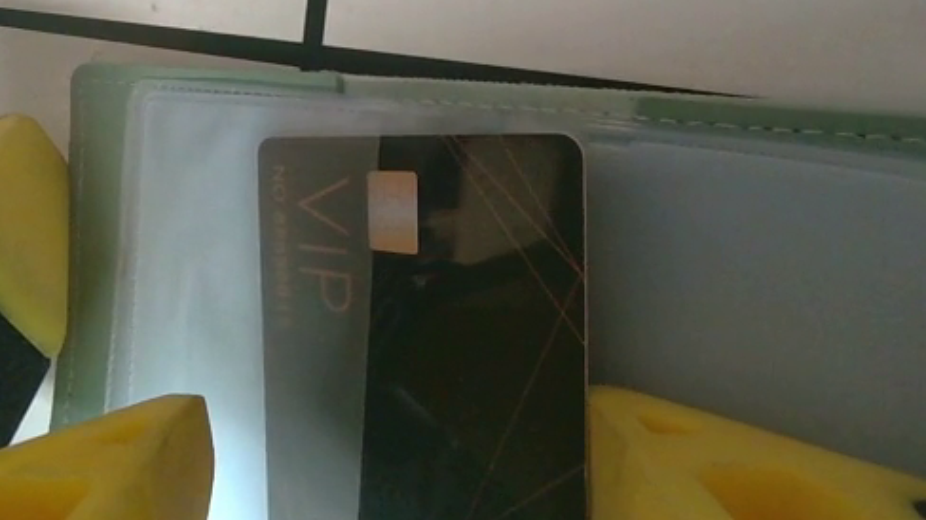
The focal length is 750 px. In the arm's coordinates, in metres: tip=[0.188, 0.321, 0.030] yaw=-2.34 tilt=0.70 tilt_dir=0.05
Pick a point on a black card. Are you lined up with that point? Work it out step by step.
Black card: pixel (469, 359)
Spot straight below the gripper: (425, 409)
Error right in the picture ~ 0.006 m
Error up in the picture ~ 0.008 m
Picture right, in the arm's axes = (cos(yaw), sin(yaw)) = (cos(-2.34), sin(-2.34)) = (-0.696, -0.718)
Picture up, in the arm's axes = (-sin(yaw), cos(yaw)) = (0.718, -0.696)
Move = error right * picture right + error up * picture up = 0.006 * (-0.696, -0.718) + 0.008 * (0.718, -0.696) = (0.002, -0.010) m
Target = tip + move = (0.188, 0.321) + (0.002, -0.010) = (0.190, 0.311) m
Length of the move = sqrt(0.002**2 + (-0.010)**2) = 0.010 m
Lined up (within 0.02 m)? 0.010 < 0.02, so yes
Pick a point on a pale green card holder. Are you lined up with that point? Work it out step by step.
Pale green card holder: pixel (830, 262)
Spot straight below the gripper: (425, 409)
Error right in the picture ~ 0.046 m
Error up in the picture ~ 0.021 m
Picture right, in the arm's axes = (cos(yaw), sin(yaw)) = (cos(-2.34), sin(-2.34)) = (-0.696, -0.718)
Picture up, in the arm's axes = (-sin(yaw), cos(yaw)) = (0.718, -0.696)
Move = error right * picture right + error up * picture up = 0.046 * (-0.696, -0.718) + 0.021 * (0.718, -0.696) = (-0.017, -0.048) m
Target = tip + move = (0.188, 0.321) + (-0.017, -0.048) = (0.171, 0.273) m
Length of the move = sqrt((-0.017)**2 + (-0.048)**2) = 0.051 m
Lined up (within 0.02 m)? 0.051 >= 0.02, so no
